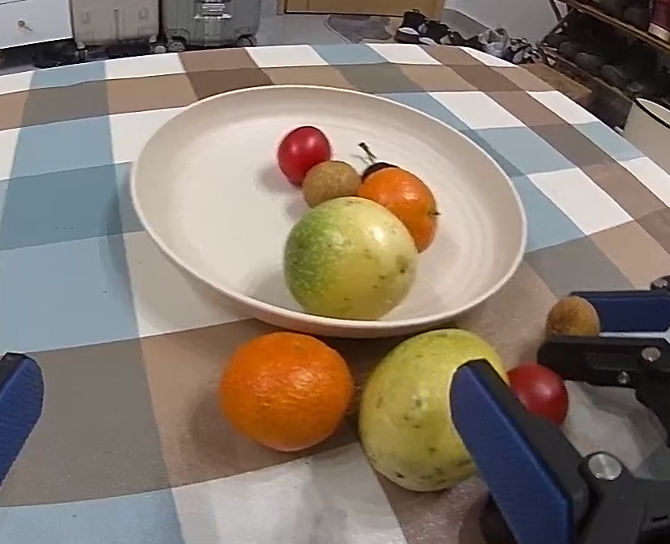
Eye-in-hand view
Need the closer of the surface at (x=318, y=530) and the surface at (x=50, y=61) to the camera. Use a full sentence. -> Of the surface at (x=318, y=530) and the surface at (x=50, y=61), the one in front from the camera's view is the surface at (x=318, y=530).
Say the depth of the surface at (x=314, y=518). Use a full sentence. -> From the look of it, the surface at (x=314, y=518) is 14.1 cm from the camera.
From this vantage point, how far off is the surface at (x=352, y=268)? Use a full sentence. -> From the viewpoint of this photo, the surface at (x=352, y=268) is 16.3 cm away.
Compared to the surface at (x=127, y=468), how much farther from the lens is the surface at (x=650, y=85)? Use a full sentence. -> Subtracting the depth of the surface at (x=127, y=468) from that of the surface at (x=650, y=85) gives 110.3 cm.
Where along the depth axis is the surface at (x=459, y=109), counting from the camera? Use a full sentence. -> In this image, the depth of the surface at (x=459, y=109) is roughly 38.3 cm.
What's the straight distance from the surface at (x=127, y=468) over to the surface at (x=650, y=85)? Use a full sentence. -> The surface at (x=127, y=468) and the surface at (x=650, y=85) are 166.9 cm apart.
